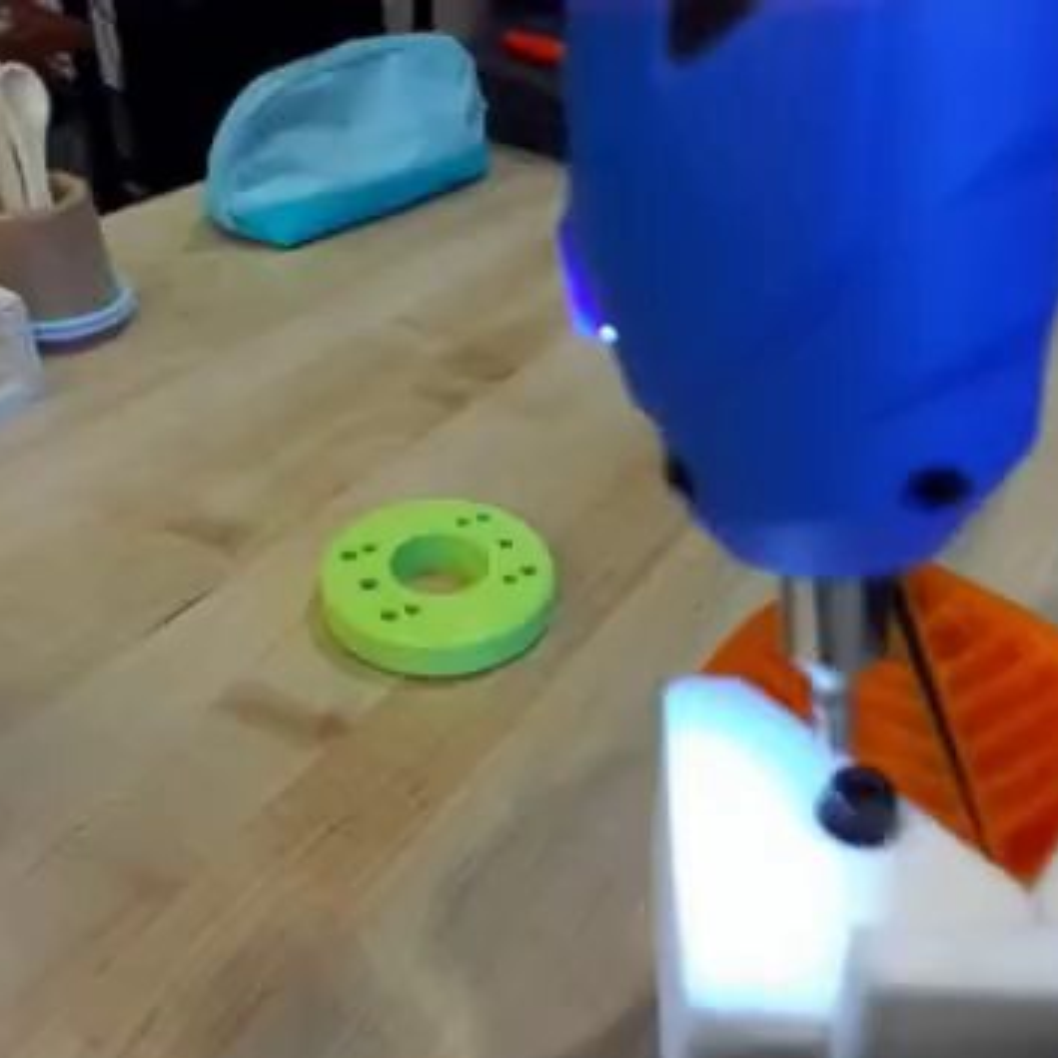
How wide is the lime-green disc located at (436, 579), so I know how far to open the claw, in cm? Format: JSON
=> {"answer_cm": 8.5}
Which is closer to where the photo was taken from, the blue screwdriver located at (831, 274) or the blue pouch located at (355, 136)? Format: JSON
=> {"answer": "blue screwdriver"}
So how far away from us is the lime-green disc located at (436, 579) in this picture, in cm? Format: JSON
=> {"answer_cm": 43.2}
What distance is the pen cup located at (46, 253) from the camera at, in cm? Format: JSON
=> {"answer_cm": 52.9}
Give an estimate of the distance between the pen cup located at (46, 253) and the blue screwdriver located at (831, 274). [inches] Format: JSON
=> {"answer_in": 21.3}
